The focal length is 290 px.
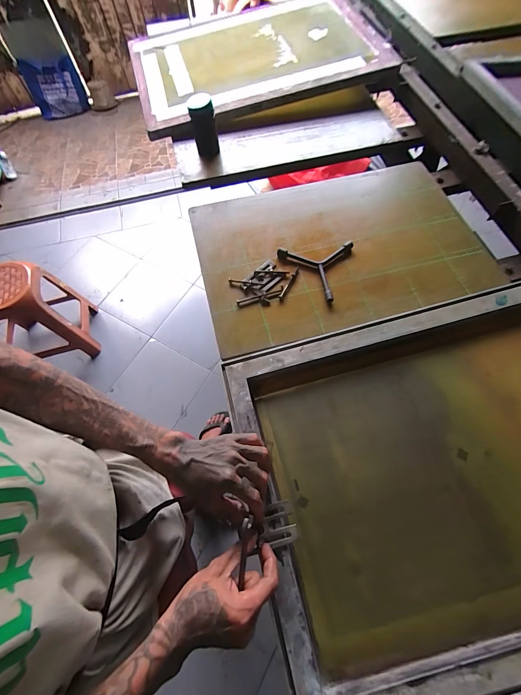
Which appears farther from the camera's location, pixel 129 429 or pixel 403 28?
pixel 403 28

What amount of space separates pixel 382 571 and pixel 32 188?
2696 millimetres

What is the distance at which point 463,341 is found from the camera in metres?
0.499

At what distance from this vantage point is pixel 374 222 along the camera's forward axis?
2.165 ft

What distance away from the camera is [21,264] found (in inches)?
46.39

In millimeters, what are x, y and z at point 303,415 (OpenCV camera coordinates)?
(71, 112, 484)

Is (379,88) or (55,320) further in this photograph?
(55,320)

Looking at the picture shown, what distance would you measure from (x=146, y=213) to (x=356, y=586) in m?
2.099

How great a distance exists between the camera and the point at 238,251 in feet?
2.086

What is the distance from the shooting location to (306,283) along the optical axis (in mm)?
590

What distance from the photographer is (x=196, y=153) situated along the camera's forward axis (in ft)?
2.622

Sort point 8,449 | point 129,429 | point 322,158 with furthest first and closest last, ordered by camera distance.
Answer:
point 322,158 → point 129,429 → point 8,449

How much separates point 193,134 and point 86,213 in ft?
4.650

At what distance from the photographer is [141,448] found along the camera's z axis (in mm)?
372

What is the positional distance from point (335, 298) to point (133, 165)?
2.131m

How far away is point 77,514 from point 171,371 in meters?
1.259

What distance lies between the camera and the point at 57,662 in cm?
21.7

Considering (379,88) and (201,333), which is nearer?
(379,88)

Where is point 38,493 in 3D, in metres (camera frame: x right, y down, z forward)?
(-0.181, 0.119, 0.240)

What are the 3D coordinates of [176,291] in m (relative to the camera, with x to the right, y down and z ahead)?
(-0.477, -0.316, 1.658)

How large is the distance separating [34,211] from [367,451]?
7.705ft

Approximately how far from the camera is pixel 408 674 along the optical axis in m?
0.339

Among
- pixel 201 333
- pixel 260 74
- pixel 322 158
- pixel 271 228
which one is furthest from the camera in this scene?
pixel 201 333
